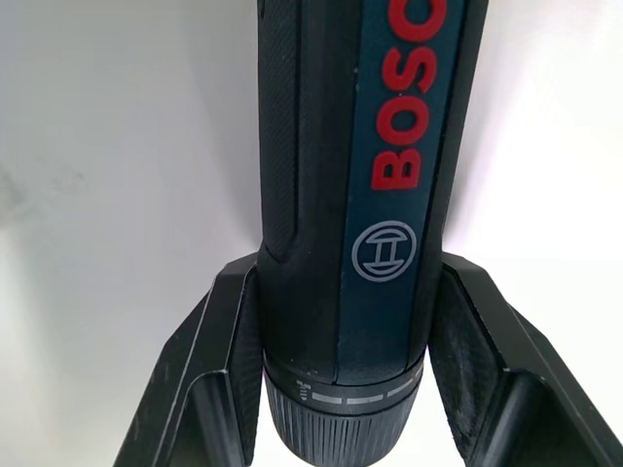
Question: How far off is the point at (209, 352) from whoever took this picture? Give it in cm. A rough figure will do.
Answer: 6

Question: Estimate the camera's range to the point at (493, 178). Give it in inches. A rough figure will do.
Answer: 4

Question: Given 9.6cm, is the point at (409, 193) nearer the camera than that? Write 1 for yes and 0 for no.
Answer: 1

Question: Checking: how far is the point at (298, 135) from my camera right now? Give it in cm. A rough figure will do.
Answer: 6

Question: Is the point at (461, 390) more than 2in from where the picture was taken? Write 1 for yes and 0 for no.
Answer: 1

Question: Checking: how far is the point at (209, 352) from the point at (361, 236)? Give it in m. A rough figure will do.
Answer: 0.03

